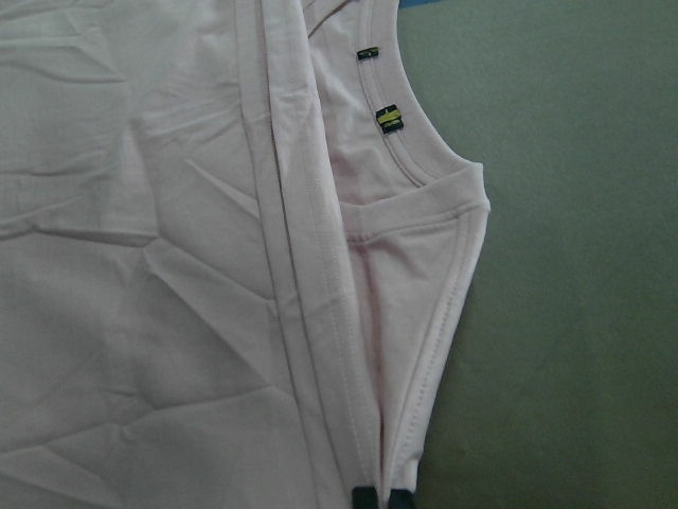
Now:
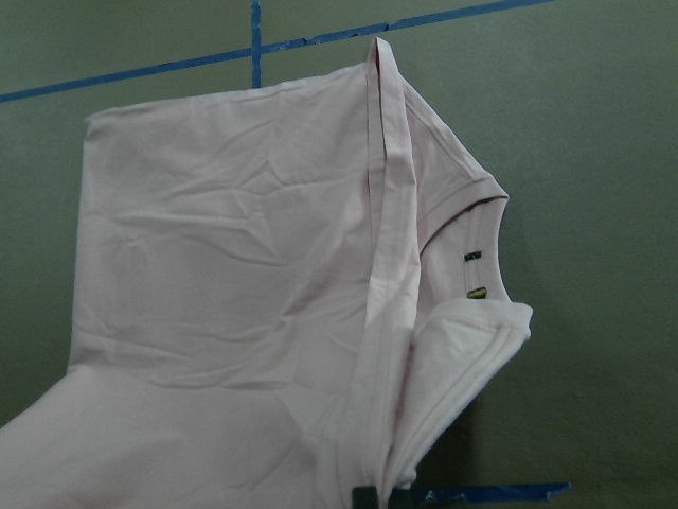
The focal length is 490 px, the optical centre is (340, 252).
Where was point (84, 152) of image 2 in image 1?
out of view
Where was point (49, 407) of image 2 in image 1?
out of view
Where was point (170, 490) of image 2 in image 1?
out of view
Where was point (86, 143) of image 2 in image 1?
out of view
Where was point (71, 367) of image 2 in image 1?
out of view
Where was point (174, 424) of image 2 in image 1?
out of view
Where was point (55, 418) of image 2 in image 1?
out of view
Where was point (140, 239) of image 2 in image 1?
out of view
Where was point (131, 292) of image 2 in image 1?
out of view
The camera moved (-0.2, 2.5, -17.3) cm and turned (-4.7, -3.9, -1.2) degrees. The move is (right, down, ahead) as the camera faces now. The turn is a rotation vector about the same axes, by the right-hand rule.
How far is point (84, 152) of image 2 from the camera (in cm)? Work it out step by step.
In image 1: out of view, so can't triangulate
Depth ≈ 47.7 cm
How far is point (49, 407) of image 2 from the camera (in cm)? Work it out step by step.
In image 1: out of view, so can't triangulate
Depth ≈ 37.5 cm
